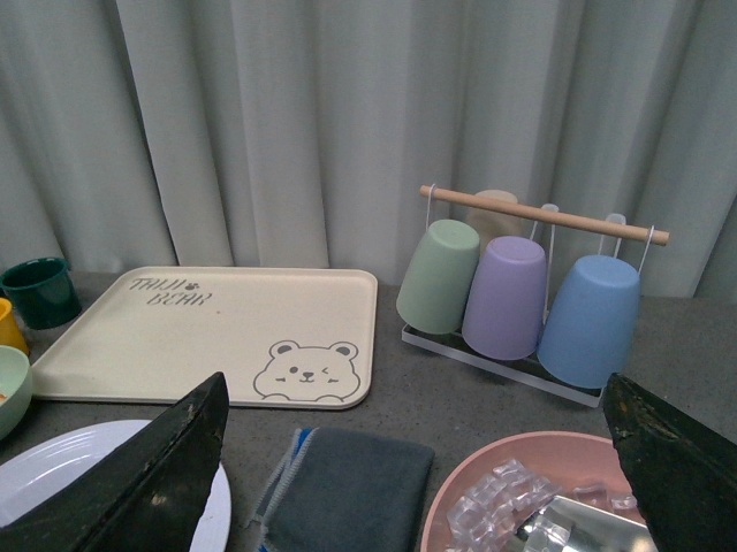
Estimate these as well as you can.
Seen from the wrist camera, the cup rack at (544, 214) is offset from the fingertips by 0.18 m to the right.
To face the plate at (58, 460) head-on, the hand should translate 0.29 m to the left and 0.27 m down.
The lateral offset of the pink bowl at (472, 472) from the gripper fingertips is 0.06 m to the right.
Along the tool axis, the pink bowl at (472, 472) sits beyond the tool tip by 0.12 m.
